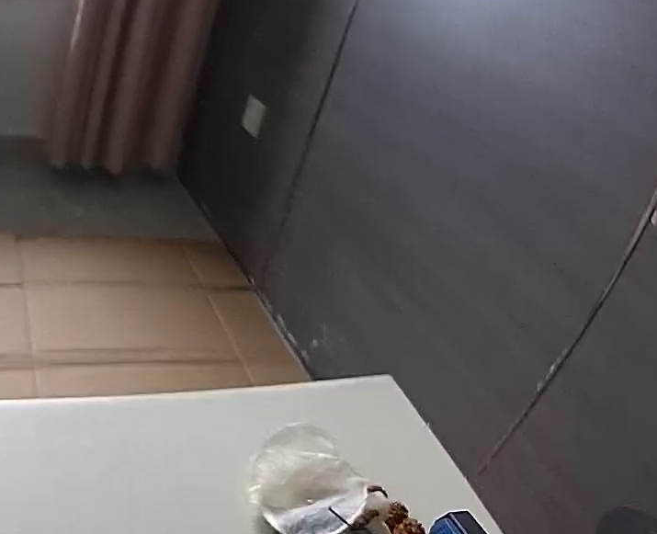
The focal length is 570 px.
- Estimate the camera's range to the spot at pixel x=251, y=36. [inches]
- about 57.4 inches
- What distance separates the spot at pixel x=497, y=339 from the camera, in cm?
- about 80.3 centimetres
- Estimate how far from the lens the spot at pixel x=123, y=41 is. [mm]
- about 1436 millimetres
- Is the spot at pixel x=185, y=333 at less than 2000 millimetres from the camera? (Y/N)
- Y
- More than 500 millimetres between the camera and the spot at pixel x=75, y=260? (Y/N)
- Y
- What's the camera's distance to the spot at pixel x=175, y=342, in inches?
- about 43.8 inches
